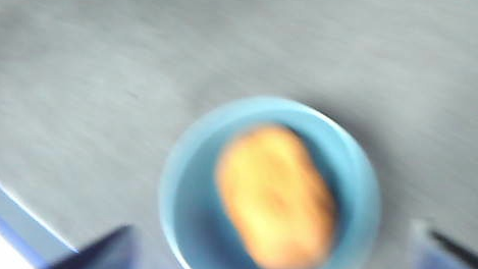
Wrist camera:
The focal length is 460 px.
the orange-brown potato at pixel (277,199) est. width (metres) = 0.059
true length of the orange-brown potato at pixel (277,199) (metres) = 0.089
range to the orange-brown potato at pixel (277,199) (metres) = 0.260
